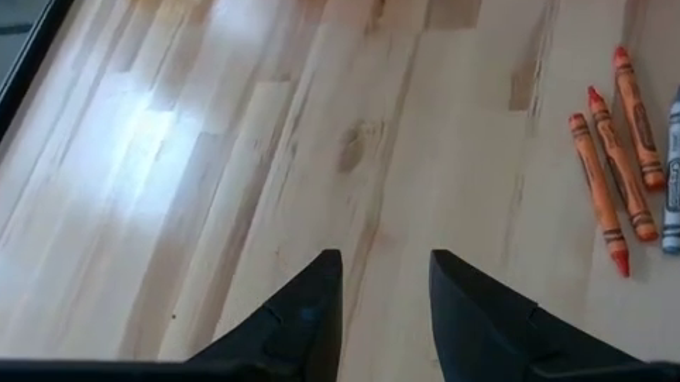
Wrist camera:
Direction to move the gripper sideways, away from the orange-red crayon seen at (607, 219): left.
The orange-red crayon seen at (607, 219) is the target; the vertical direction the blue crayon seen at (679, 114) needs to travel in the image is down.
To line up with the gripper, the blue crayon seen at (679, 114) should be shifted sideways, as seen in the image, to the left.
